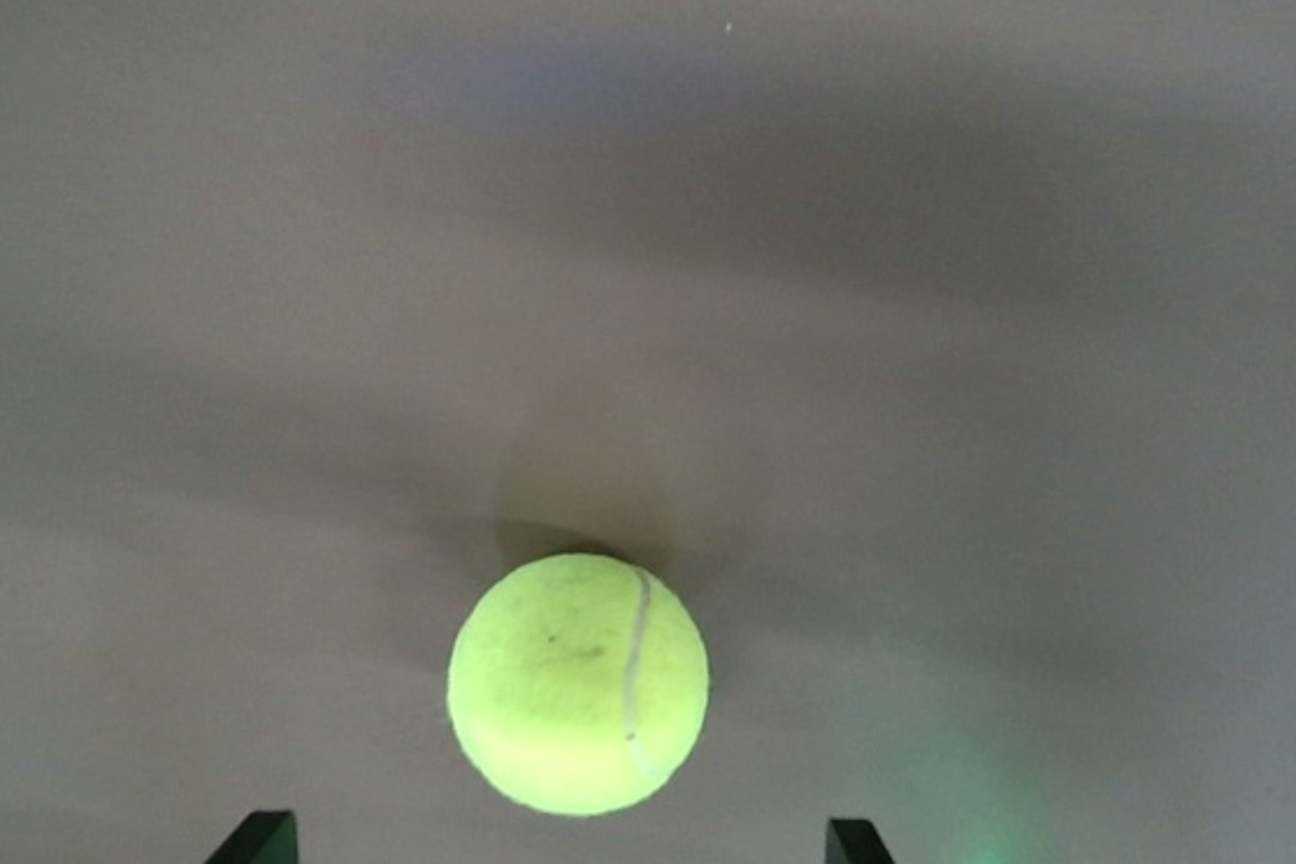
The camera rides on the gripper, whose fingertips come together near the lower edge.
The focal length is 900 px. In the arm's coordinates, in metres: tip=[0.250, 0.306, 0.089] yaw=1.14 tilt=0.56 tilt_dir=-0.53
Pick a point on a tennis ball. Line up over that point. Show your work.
Tennis ball: pixel (579, 674)
Going straight down, the gripper lands at: (594, 607)
Error right in the image: about -0.003 m
Error up in the image: about -0.009 m
Image right, in the arm's axes = (cos(yaw), sin(yaw)) = (cos(1.14), sin(1.14)) = (0.418, 0.909)
Image up, in the arm's axes = (-sin(yaw), cos(yaw)) = (-0.909, 0.418)
Move = error right * image right + error up * image up = -0.003 * (0.418, 0.909) + (-0.009) * (-0.909, 0.418) = (0.007, -0.006) m
New position = tip + move = (0.250, 0.306) + (0.007, -0.006) = (0.257, 0.300) m
Distance to move = sqrt(0.007^2 + (-0.006)^2) = 0.009 m
Lined up to begin with (within 0.02 m)? 0.009 < 0.02, so yes
